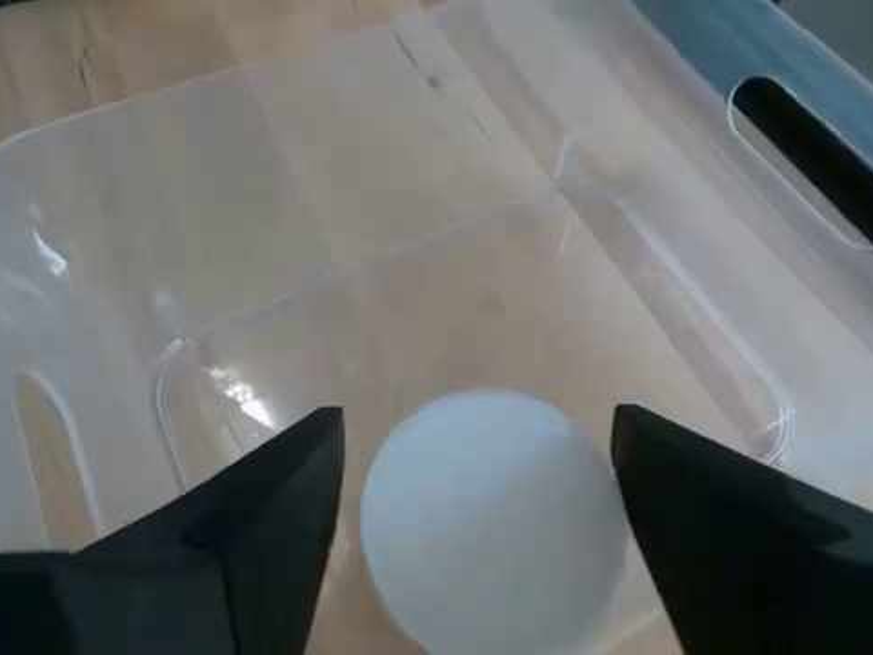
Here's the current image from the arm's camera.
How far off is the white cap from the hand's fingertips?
2.0 centimetres
